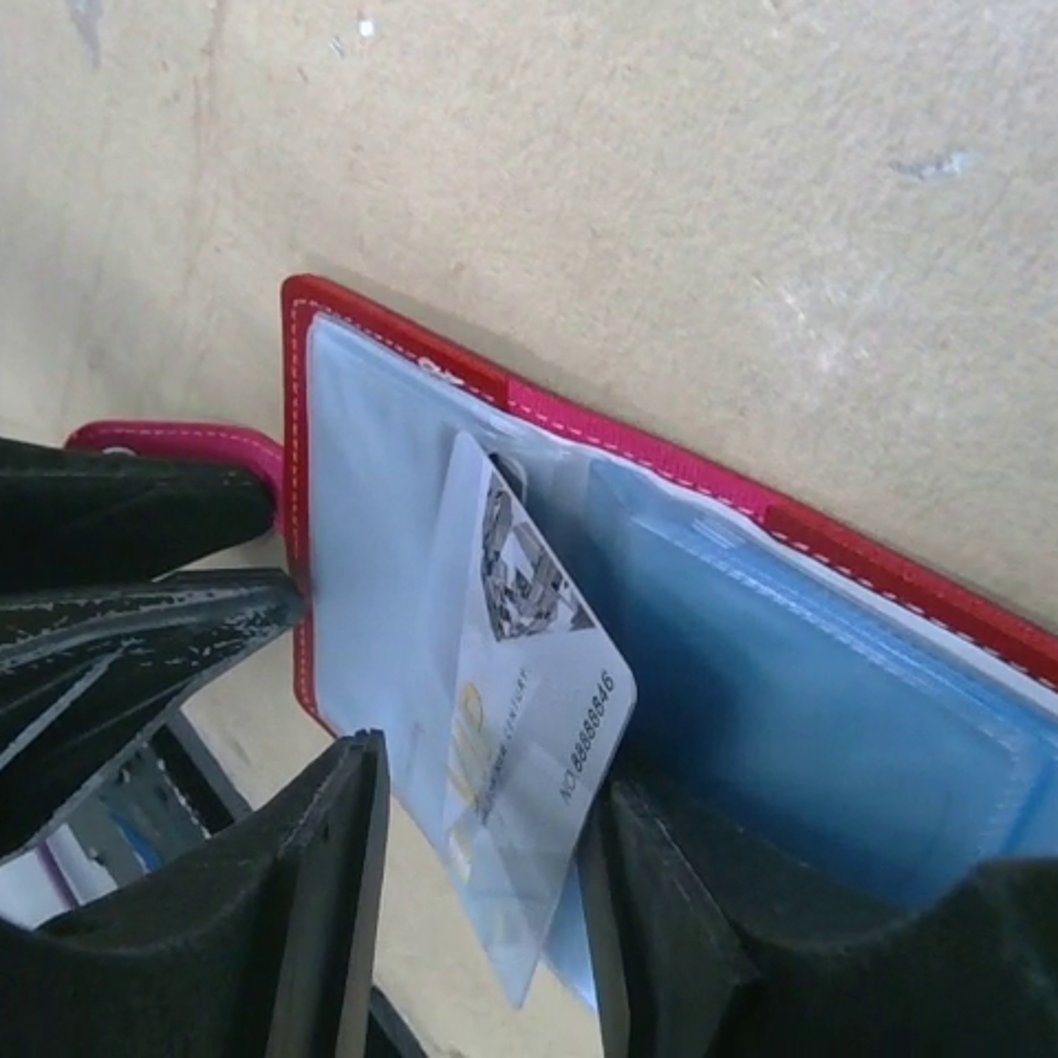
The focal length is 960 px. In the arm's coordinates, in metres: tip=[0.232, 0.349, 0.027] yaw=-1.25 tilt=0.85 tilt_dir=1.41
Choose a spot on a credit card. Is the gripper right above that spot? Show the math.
Credit card: at (525, 640)
Spot straight below the gripper: (484, 711)
Gap right in the image ≈ 0.009 m
Gap up in the image ≈ 0.017 m
Image right, in the arm's axes = (cos(yaw), sin(yaw)) = (cos(-1.25), sin(-1.25)) = (0.315, -0.949)
Image up, in the arm's axes = (-sin(yaw), cos(yaw)) = (0.949, 0.315)
Move = gap right · image right + gap up · image up = 0.009 · (0.315, -0.949) + 0.017 · (0.949, 0.315) = (0.019, -0.003) m
Goal = tip + move = (0.232, 0.349) + (0.019, -0.003) = (0.251, 0.346) m
Length of the move = √(0.019² + (-0.003)²) = 0.019 m
Lined up (within 0.02 m)? 0.019 < 0.02, so yes
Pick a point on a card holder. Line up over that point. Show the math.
Card holder: at (867, 706)
Spot straight below the gripper: (484, 711)
Gap right in the image ≈ 0.053 m
Gap up in the image ≈ 0.023 m
Image right, in the arm's axes = (cos(yaw), sin(yaw)) = (cos(-1.25), sin(-1.25)) = (0.315, -0.949)
Image up, in the arm's axes = (-sin(yaw), cos(yaw)) = (0.949, 0.315)
Move = gap right · image right + gap up · image up = 0.053 · (0.315, -0.949) + 0.023 · (0.949, 0.315) = (0.039, -0.043) m
Goal = tip + move = (0.232, 0.349) + (0.039, -0.043) = (0.271, 0.306) m
Length of the move = √(0.039² + (-0.043)²) = 0.058 m
Lined up before moving (within 0.02 m)? 0.058 ≥ 0.02, so no
